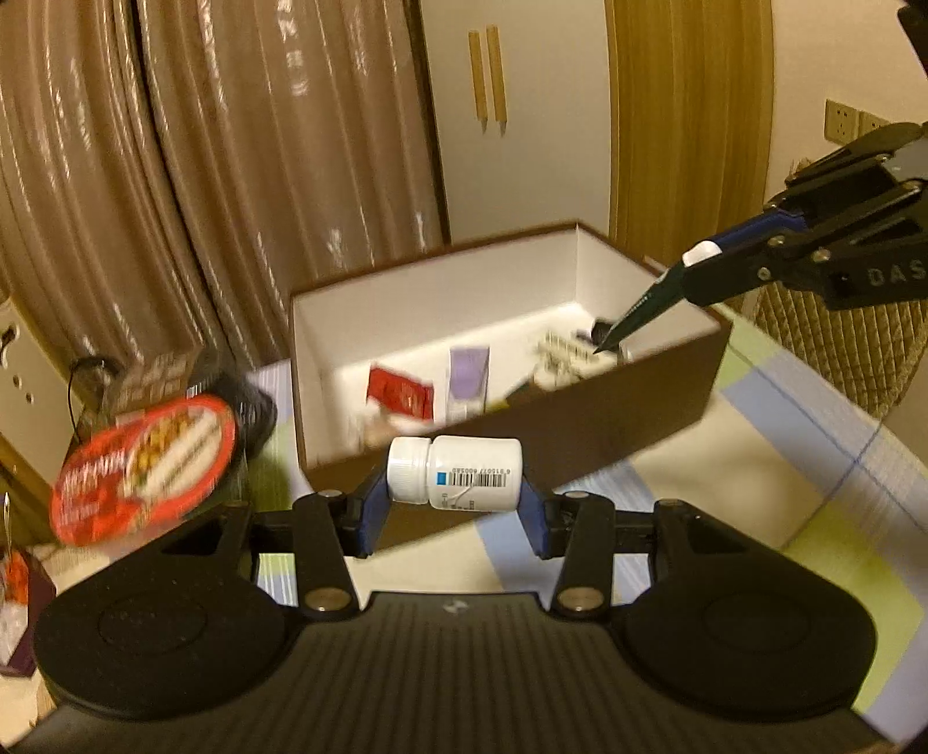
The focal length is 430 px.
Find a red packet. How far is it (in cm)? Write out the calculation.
Location: (394, 391)
Edge pixels: (368, 383), (433, 406)
Size in the image = sqrt((433 - 368)^2 + (406 - 383)^2) = 69 px
True size: about 6.7 cm
Distance = focal length * true size / size in the image = 430 * 6.7 / 69 = 41.8 cm
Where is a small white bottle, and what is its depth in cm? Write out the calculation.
Location: (449, 472)
Edge pixels: (387, 469), (521, 476)
Size in the image = sqrt((521 - 387)^2 + (476 - 469)^2) = 134 px
True size: about 4.5 cm
Distance = focal length * true size / size in the image = 430 * 4.5 / 134 = 14.4 cm
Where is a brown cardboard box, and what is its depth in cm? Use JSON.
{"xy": [497, 292], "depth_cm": 49.9}
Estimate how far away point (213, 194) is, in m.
1.084
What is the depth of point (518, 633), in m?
0.054
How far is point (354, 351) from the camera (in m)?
0.481
